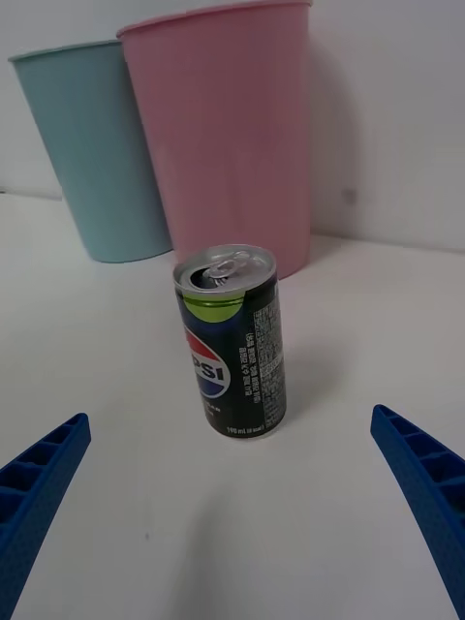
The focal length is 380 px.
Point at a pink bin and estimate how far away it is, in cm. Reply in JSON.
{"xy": [225, 117], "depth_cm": 29.3}
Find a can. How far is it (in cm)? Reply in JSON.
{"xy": [230, 311], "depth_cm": 17.5}
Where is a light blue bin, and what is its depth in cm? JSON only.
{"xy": [87, 114], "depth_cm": 37.5}
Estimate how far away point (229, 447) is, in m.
0.224
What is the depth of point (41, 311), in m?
0.395
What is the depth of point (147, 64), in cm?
28.7
